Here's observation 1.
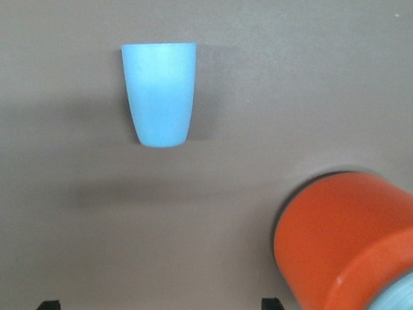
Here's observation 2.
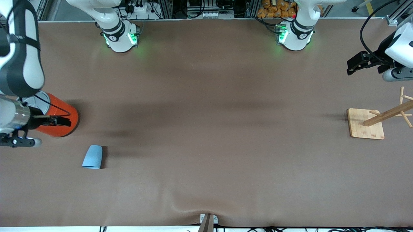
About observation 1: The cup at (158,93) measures 0.07 metres across.
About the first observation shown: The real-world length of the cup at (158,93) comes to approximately 0.11 metres.
